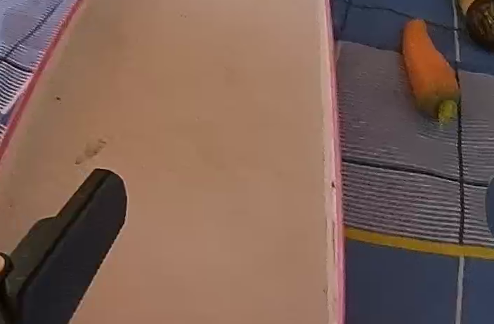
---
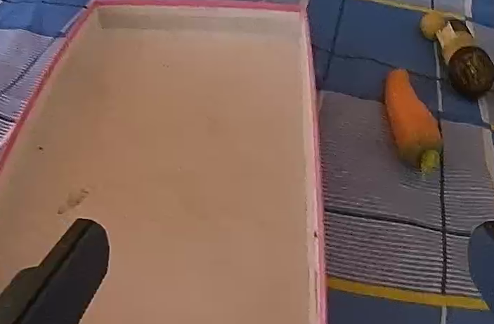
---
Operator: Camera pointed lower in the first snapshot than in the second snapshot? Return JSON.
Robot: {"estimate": "yes"}
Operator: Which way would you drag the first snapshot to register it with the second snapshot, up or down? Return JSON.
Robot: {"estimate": "down"}
